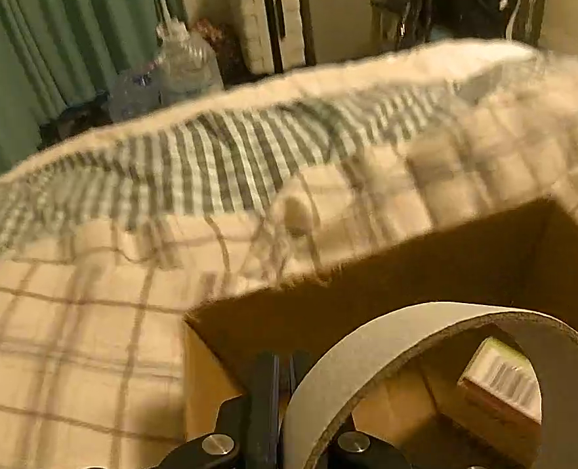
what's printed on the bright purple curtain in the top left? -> the curtain in the top left is green, not purple, and no print can be made out on it.
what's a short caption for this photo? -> open cardboard box on checked fabric
Looking at this photo, is the checked sheet at pixel (x=229, y=161) farther from the camera than point (x=574, y=48)? Write 1 for yes and 0 for no. -> 0
In the actual world, the checked sheet at pixel (x=229, y=161) is how far from the open cardboard box at pixel (x=361, y=285) (m)? Just the number. -> 0.234
Of point (x=285, y=247) and the open cardboard box at pixel (x=361, y=285), which has the smaller depth? -> open cardboard box at pixel (x=361, y=285)
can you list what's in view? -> there's an open cardboard box with a small carton in it, a pale curved band, black gripper parts, checked fabric, a green curtain and a clear bottle at the back.
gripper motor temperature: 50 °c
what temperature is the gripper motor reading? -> the gripper motor is reading 50 °c.
